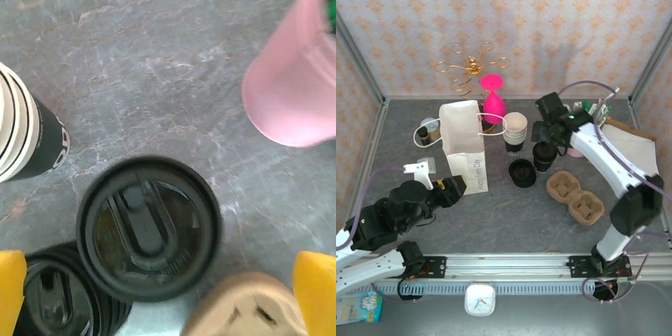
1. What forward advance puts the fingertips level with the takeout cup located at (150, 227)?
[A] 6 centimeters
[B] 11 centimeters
A
